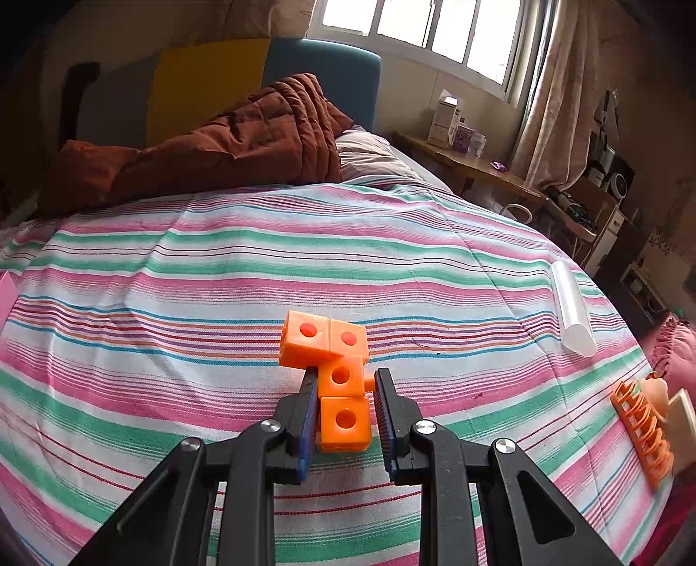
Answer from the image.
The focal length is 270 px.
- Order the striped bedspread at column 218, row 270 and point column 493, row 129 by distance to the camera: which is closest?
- Going with the striped bedspread at column 218, row 270.
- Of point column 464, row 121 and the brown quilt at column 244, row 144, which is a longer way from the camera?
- Point column 464, row 121 is further away.
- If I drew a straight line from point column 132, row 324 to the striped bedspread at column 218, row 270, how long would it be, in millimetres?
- 78 millimetres or so.
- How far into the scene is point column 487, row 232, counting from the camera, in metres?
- About 0.343 metres.
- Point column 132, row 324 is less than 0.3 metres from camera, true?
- Yes.
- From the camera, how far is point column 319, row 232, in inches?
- Estimated at 9.8 inches.
